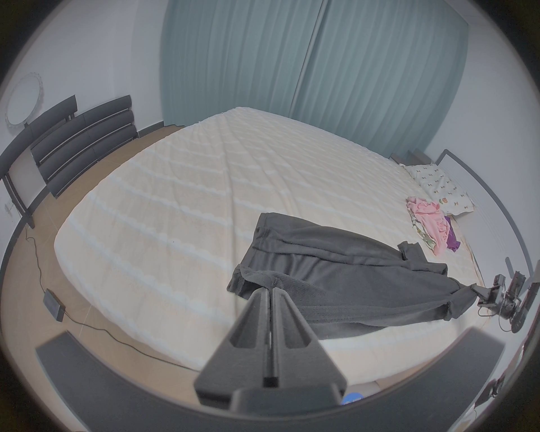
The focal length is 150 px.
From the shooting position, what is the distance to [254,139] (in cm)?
59.0

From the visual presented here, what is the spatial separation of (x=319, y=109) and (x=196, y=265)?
1633 mm

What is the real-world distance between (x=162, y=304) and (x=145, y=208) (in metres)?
0.206

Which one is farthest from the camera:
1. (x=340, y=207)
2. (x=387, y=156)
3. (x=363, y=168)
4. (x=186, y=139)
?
(x=387, y=156)

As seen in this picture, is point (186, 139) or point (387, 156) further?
point (387, 156)

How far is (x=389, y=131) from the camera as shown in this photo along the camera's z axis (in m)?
1.150

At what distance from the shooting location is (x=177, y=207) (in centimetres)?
27.9

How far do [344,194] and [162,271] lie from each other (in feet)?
1.685

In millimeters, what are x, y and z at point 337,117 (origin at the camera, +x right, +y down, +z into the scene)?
(692, -995, 1225)

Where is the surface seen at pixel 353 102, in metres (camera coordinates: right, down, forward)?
(0.826, -1.109, 1.067)

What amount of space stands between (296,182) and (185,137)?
18.31 inches

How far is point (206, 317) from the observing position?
0.167 meters

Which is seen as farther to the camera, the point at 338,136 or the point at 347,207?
the point at 338,136

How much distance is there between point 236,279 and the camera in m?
0.206

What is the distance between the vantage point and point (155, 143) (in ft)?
1.324

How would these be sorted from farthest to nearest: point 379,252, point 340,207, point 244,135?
point 244,135 → point 340,207 → point 379,252

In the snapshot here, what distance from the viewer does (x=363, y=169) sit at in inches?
26.68

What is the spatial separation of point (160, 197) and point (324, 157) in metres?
0.648

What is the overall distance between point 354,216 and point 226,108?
5.674 ft

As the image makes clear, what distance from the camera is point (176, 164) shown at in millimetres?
376

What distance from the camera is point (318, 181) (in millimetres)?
462

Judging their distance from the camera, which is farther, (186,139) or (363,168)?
(363,168)

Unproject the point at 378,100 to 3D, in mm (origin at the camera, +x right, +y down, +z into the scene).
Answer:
(1070, -1132, 978)
